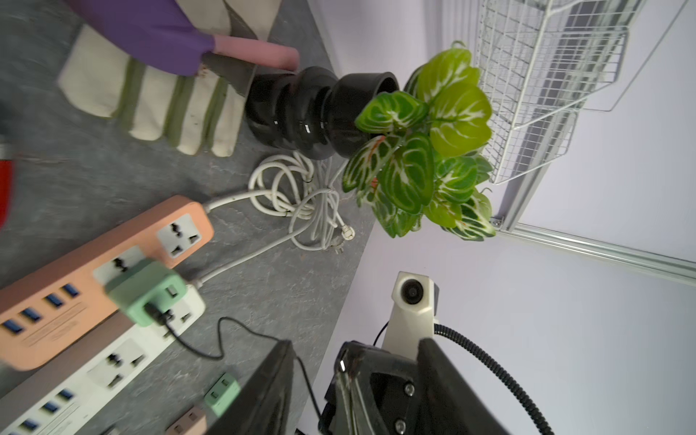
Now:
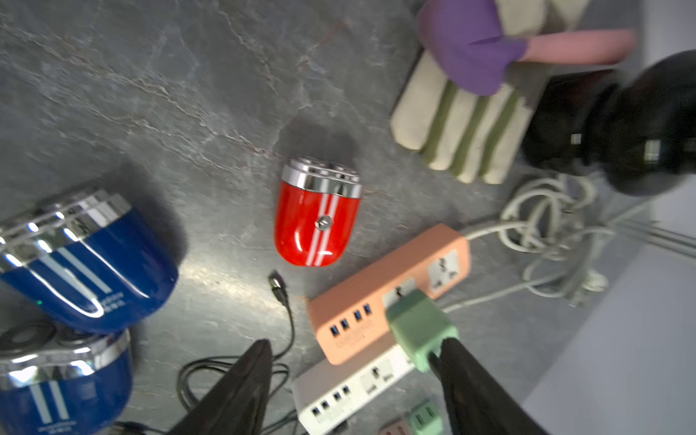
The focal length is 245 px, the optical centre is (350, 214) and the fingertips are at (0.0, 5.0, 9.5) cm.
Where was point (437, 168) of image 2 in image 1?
[145, 138]
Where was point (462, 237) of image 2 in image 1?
[195, 203]
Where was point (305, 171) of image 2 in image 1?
out of view
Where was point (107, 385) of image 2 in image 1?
out of view
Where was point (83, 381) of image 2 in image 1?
out of view
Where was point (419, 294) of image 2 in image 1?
[148, 261]
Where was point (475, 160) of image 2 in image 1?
[196, 134]
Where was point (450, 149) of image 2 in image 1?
[158, 120]
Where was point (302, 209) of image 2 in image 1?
out of view
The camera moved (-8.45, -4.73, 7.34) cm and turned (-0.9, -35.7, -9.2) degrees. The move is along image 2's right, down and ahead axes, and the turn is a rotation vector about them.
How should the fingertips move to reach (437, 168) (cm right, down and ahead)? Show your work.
Same point in image 1: (145, 138)
Lens distortion: small
Without the rotation = (145, 138) rotated by (0.9, 35.7, 9.2) degrees = (342, 137)
Disparity in x = 342 - 437 = -95 px
Pixels from centre = 342 - 350 = -8 px
Depth = (focal length * move right - pixels from centre * move ahead) / disparity = (245 * (-8.45) - (-8) * 7.34) / (-95) = (-2070.25 - (-58.72)) / (-95) = -2011.53 / (-95) = 21.2 cm
Right of the camera ≈ 7.5 cm
Down from the camera ≈ -3.7 cm
From the fingertips = (right, down, depth) - fingertips = (7.5, -3.7, 21.2) - (0.0, 5.0, 9.5) = (7.5, -8.7, 11.7) cm
Would the fingertips close on that exact spot? no
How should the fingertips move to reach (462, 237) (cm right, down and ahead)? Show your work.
Same point in image 1: (195, 203)
Lens distortion: small
Without the rotation = (195, 203) rotated by (0.9, 35.7, 9.2) degrees = (367, 191)
Disparity in x = 367 - 462 = -95 px
Pixels from centre = 367 - 350 = 17 px
Depth = (focal length * move right - pixels from centre * move ahead) / disparity = (245 * (-8.45) - 17 * 7.34) / (-95) = (-2070.25 - 124.78) / (-95) = -2195.03 / (-95) = 23.1 cm
Right of the camera = (x - centre x) * depth / focal length = (462 - 350) * 23.1 / 245 = 10.6 cm
Down from the camera = (y - centre y) * depth / focal length = (237 - 214) * 23.1 / 245 = 2.2 cm
From the fingertips = (right, down, depth) - fingertips = (10.6, 2.2, 23.1) - (0.0, 5.0, 9.5) = (10.6, -2.8, 13.6) cm
Would the fingertips close on that exact spot? no
